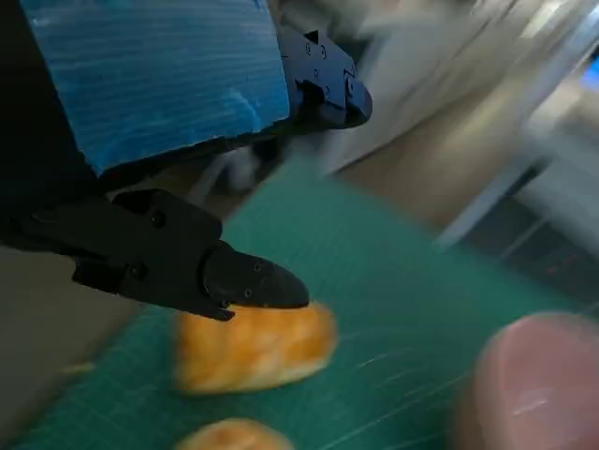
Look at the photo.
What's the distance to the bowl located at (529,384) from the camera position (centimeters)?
about 29.8 cm
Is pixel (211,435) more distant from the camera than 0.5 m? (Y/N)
N
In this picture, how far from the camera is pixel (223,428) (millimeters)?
about 208 mm
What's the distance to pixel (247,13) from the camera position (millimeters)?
about 66 mm
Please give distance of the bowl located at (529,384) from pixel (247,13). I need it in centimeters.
about 34.8 cm
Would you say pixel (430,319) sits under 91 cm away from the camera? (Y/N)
Y
